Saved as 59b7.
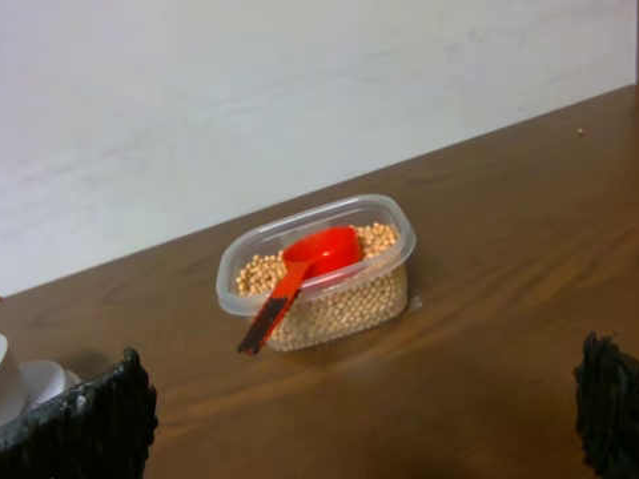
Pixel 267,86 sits fifty-five centimetres from the camera.
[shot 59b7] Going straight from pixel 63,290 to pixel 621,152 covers seventy-two centimetres.
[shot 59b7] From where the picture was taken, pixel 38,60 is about fifty-two centimetres away.
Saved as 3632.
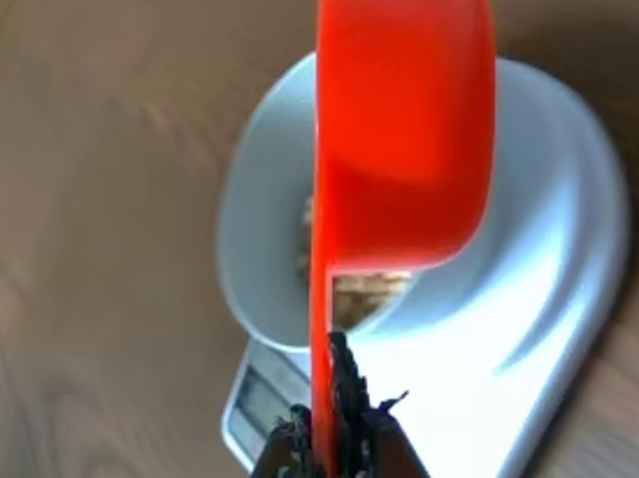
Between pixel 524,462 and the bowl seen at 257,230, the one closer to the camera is pixel 524,462.
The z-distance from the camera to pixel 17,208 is seventy-one centimetres.
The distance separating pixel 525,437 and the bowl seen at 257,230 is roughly thirteen centimetres.
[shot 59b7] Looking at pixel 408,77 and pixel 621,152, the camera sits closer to pixel 621,152.
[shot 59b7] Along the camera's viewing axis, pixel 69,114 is fifty-four centimetres out.
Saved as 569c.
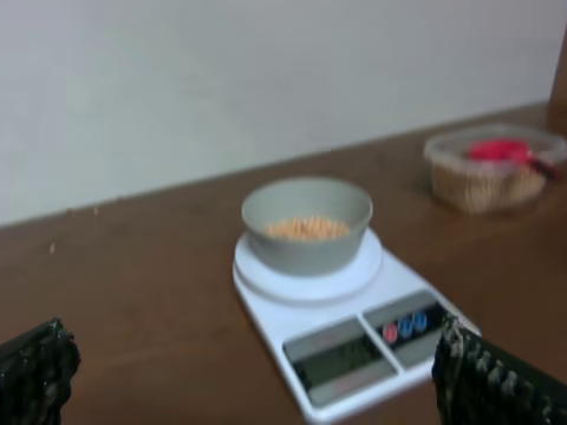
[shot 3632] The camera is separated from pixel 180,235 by fifty centimetres.
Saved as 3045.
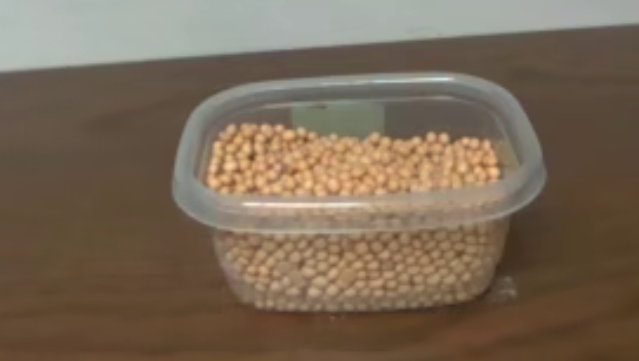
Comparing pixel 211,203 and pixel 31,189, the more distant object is pixel 31,189.
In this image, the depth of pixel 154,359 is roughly thirty-three centimetres.
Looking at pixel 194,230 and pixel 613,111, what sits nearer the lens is pixel 194,230.
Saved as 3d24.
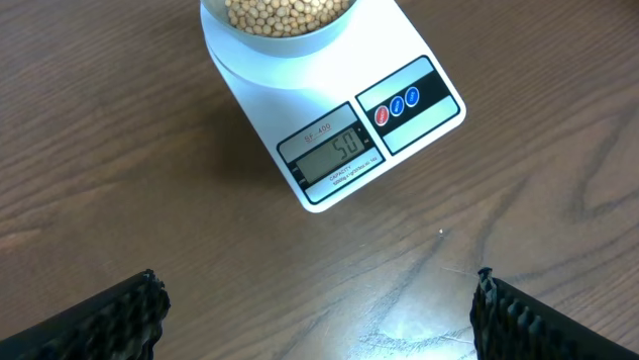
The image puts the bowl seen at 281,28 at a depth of twenty-three centimetres.
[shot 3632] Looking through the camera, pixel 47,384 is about fifty-eight centimetres away.
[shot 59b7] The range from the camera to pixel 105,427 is eight centimetres.
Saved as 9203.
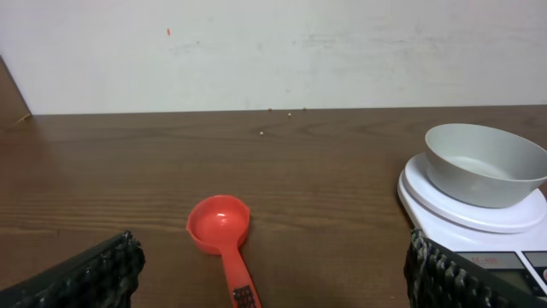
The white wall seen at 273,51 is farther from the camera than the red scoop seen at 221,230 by twenty-five centimetres.
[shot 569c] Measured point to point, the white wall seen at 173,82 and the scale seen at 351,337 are forty-five centimetres apart.
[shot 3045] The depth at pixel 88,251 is forty centimetres.
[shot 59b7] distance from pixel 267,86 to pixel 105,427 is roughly fifty-two centimetres
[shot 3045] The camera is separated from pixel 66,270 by thirty-nine centimetres.
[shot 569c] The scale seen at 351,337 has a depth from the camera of thirty centimetres.
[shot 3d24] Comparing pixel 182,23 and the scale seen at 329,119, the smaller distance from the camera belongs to the scale seen at 329,119.
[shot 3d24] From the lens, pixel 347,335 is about twenty-five centimetres away.
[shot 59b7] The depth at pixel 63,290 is sixty-one centimetres.
